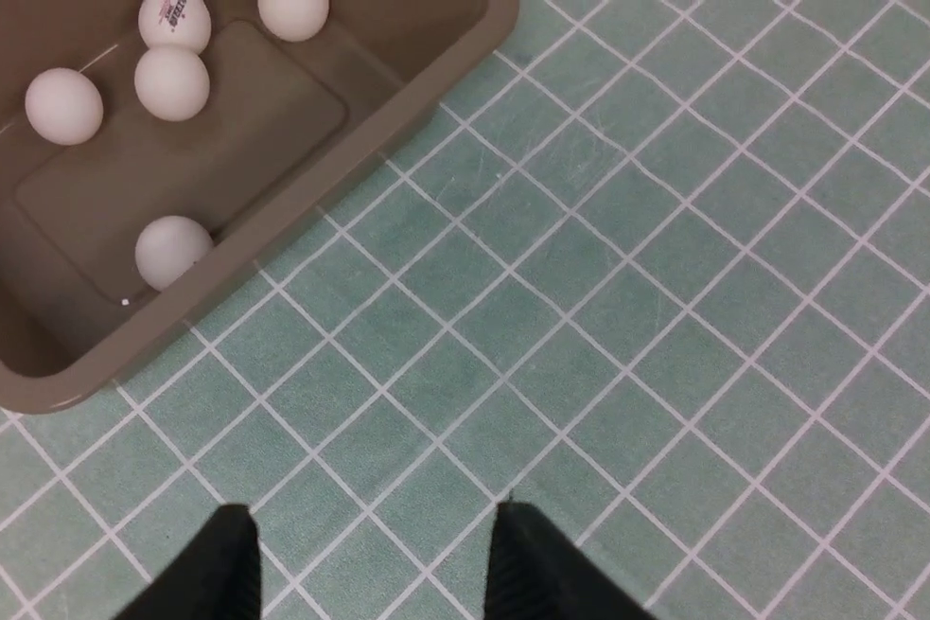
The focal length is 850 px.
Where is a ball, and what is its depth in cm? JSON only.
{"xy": [61, 93], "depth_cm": 44.5}
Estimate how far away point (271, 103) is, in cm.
47.9
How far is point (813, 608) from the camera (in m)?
0.387
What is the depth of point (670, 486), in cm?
40.7
